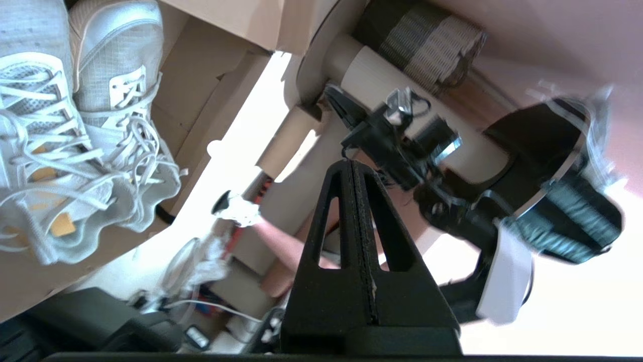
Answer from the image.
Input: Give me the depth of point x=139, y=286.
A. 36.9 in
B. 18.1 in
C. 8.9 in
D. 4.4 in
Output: A
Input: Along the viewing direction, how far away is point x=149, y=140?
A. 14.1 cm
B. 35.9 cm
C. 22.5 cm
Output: B
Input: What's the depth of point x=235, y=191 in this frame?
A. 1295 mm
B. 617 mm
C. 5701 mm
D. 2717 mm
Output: A
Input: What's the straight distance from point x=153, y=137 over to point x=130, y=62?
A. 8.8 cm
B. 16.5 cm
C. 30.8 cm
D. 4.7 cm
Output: A
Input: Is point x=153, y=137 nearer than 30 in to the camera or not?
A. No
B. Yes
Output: B
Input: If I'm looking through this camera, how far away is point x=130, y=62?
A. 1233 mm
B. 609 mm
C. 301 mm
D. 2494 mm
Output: C
